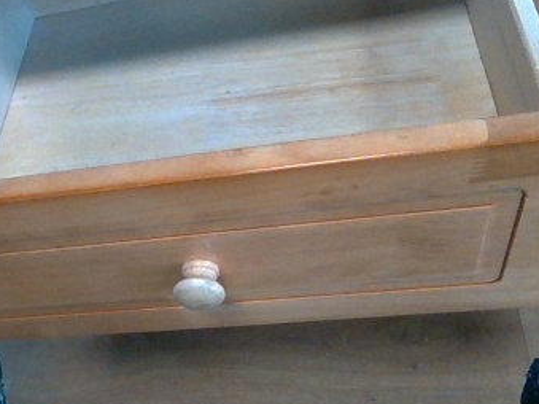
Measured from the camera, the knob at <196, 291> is 300 millimetres away.
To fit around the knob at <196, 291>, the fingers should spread 22 millimetres.
